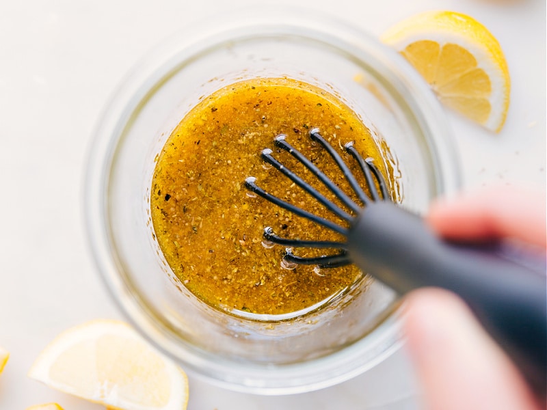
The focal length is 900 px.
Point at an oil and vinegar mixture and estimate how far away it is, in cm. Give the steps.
Pixel: (241, 217)
Edge pixels: (222, 307), (279, 78)
Span in the image = sqrt((279 - 222)^2 + (307 - 78)^2) = 236 px
Physical span: about 6.8 cm
Depth = focal length * physical span / span in the image = 900 * 6.8 / 236 = 25.9 cm
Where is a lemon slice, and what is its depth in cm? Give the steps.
Pixel: (457, 63)
Edge pixels: (410, 18), (507, 109)
Span in the image = sqrt((507 - 410)^2 + (109 - 18)^2) = 133 px
Physical span: about 4.1 cm
Depth = focal length * physical span / span in the image = 900 * 4.1 / 133 = 27.7 cm
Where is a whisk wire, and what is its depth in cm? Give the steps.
Pixel: (292, 208)
Edge pixels: (245, 183), (346, 234)
Span in the image = sqrt((346 - 245)^2 + (234 - 183)^2) = 113 px
Physical span: about 3.0 cm
Depth = focal length * physical span / span in the image = 900 * 3.0 / 113 = 23.9 cm
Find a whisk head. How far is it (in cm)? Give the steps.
Pixel: (332, 207)
Edge pixels: (314, 264), (318, 129)
Span in the image = sqrt((318 - 314)^2 + (264 - 129)^2) = 135 px
Physical span: about 3.6 cm
Depth = focal length * physical span / span in the image = 900 * 3.6 / 135 = 24.0 cm
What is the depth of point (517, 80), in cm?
28.5
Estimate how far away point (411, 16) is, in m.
0.28
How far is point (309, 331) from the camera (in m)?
0.26
